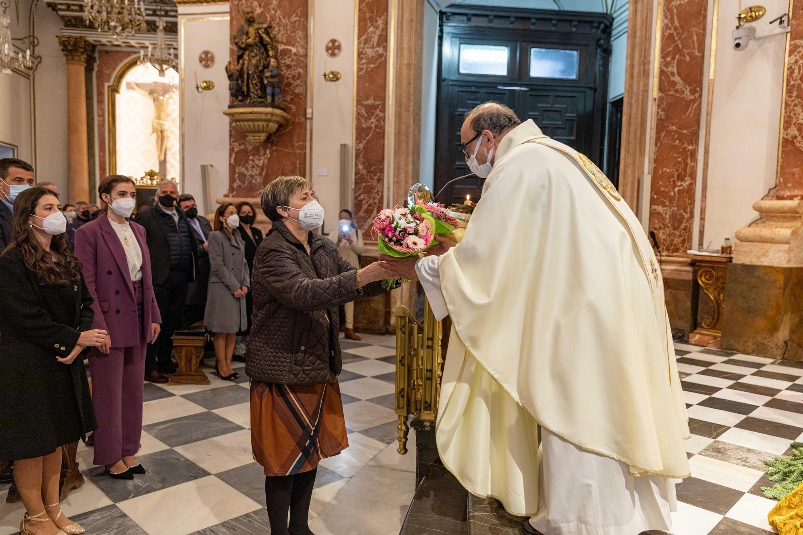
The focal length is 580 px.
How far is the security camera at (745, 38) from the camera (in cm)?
661.3
